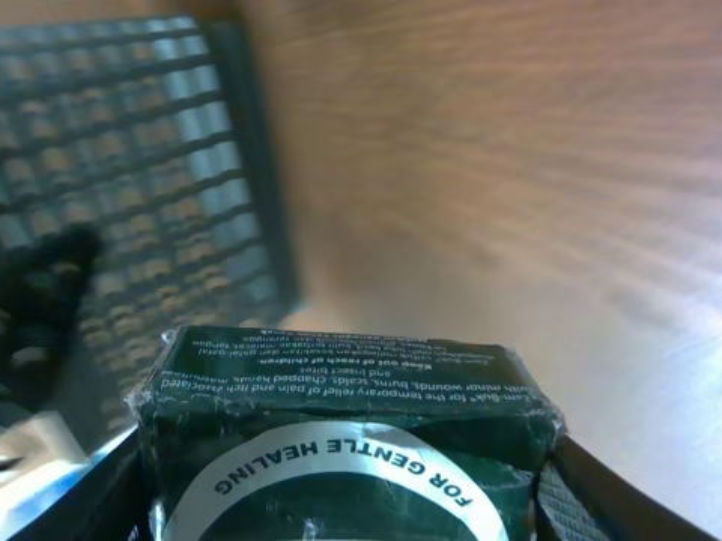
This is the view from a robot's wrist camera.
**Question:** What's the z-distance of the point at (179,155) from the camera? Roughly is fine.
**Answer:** Roughly 41 centimetres.

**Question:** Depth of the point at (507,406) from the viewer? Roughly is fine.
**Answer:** Roughly 7 centimetres.

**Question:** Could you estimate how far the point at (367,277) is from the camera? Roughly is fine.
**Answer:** Roughly 42 centimetres.

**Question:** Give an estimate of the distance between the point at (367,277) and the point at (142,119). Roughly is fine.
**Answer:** Roughly 23 centimetres.

